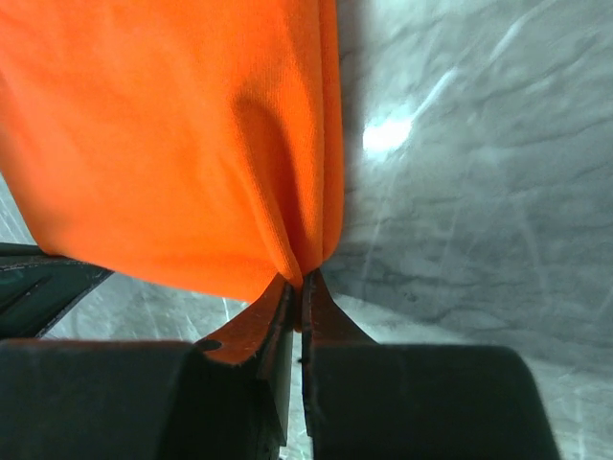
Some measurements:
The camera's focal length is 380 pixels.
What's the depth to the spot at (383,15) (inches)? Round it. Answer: 3 inches
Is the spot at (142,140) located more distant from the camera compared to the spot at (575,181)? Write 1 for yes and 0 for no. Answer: 1
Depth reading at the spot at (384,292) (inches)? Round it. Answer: 5 inches
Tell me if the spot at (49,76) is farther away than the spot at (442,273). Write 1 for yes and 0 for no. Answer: 1
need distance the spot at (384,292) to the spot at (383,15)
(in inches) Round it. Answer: 3 inches
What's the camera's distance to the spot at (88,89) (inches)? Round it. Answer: 6 inches
